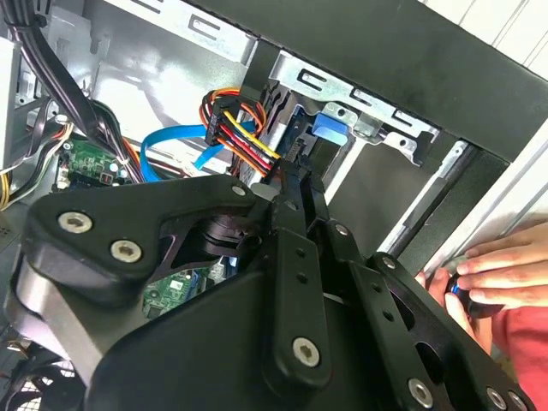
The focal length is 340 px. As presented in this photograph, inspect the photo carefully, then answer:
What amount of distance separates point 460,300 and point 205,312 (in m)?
0.412

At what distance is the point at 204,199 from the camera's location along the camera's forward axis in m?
0.096

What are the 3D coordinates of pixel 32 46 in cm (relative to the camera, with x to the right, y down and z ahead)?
(-11.5, -7.5, 16.1)

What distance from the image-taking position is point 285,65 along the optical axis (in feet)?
0.453

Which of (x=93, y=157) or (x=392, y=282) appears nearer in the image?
(x=392, y=282)

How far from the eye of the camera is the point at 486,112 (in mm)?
147

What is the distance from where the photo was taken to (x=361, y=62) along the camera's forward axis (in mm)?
134

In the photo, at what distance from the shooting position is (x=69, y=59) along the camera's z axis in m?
0.229

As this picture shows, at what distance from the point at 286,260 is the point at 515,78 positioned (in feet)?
0.430

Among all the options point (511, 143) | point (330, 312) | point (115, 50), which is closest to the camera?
point (330, 312)

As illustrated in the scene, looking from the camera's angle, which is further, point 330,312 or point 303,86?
point 303,86

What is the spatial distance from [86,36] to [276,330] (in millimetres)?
244

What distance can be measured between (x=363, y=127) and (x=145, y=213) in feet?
0.397

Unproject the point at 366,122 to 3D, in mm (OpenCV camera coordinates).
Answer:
(46, -40, 165)

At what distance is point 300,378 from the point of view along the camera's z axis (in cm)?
5.9

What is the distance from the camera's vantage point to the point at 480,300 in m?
0.378

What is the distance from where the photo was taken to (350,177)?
1.010ft

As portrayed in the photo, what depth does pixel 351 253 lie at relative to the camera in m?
0.114

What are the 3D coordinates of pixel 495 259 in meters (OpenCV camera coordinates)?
(0.247, 0.062, 0.373)

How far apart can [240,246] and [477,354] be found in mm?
74

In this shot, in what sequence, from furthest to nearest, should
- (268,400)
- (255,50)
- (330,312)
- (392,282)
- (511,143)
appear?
(511,143), (255,50), (392,282), (330,312), (268,400)

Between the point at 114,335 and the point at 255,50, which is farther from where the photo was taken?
the point at 255,50
